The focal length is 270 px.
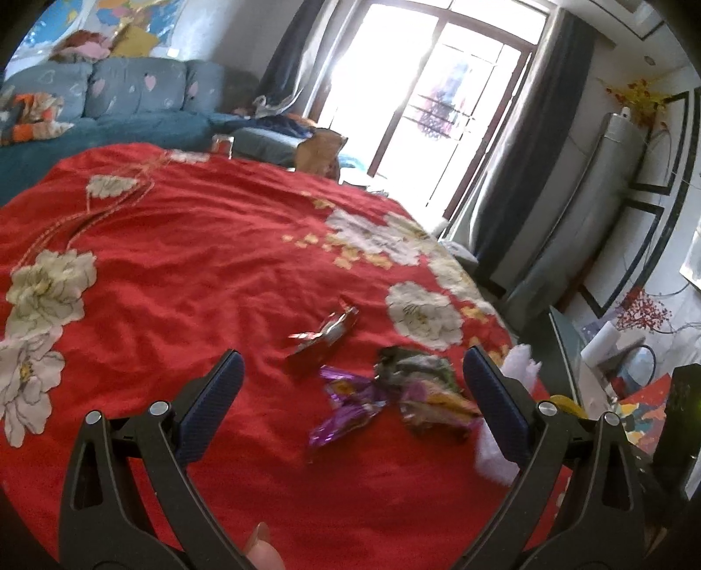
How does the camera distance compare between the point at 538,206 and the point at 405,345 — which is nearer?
the point at 405,345

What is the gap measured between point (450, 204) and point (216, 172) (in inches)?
81.64

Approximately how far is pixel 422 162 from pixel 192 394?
96.71 inches

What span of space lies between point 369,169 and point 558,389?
2223mm

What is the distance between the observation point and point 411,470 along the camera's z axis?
0.150m

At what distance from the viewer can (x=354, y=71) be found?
6.670 ft

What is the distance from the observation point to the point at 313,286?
0.269 metres

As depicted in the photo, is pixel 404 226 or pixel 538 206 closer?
pixel 404 226

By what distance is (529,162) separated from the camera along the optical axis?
1.439 m

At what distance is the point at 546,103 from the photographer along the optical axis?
1.214 metres

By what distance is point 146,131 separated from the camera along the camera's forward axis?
1.108 meters

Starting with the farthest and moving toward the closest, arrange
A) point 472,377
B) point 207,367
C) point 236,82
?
point 236,82 > point 207,367 > point 472,377

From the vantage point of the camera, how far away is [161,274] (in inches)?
7.91

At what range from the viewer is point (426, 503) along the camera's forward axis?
5.09 inches

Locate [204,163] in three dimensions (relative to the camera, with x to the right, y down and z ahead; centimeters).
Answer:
(-30.2, -24.0, 46.2)

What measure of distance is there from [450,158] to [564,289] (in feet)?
4.605

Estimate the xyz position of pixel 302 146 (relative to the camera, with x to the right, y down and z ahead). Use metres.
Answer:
(-0.169, -0.474, 0.870)
